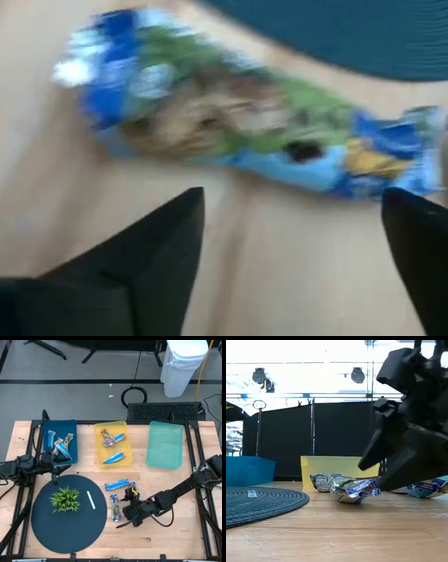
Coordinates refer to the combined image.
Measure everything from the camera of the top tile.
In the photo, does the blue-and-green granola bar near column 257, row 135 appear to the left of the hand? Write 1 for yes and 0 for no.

1

